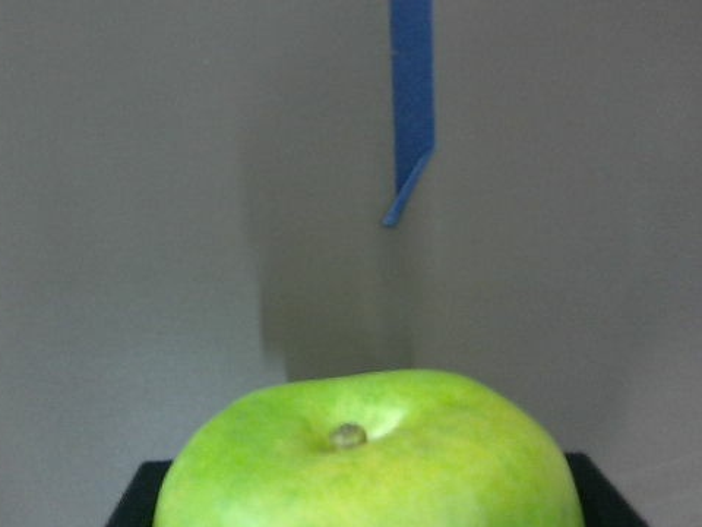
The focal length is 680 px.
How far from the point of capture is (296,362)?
0.592 ft

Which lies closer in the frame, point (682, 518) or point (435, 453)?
point (435, 453)

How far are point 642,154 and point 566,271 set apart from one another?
0.032 m

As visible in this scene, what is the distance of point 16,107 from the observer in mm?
172

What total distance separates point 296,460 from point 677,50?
0.408 feet

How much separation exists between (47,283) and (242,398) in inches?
2.51

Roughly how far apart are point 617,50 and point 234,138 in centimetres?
9.3

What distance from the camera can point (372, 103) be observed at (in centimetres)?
16.5

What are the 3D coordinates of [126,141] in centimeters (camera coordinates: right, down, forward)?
(-5.8, -3.2, 17.1)

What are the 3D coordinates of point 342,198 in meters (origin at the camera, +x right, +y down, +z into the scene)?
(-0.002, -0.016, 0.170)

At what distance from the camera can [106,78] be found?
169 millimetres

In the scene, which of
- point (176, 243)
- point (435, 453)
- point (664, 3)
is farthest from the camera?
point (176, 243)

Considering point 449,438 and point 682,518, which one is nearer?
point 449,438

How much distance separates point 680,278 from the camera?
0.168 meters

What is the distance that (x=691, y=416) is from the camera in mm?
175

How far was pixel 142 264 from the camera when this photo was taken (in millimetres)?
178

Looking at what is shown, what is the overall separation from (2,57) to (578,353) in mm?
165

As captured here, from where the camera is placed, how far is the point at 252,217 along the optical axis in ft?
0.568

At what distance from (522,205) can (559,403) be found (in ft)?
0.168

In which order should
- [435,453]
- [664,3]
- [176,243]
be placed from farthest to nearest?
[176,243] → [664,3] → [435,453]

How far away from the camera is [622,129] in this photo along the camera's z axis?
0.162m

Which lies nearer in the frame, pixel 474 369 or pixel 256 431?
pixel 256 431

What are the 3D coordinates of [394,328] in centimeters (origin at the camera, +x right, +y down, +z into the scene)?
(1.1, 1.7, 17.6)
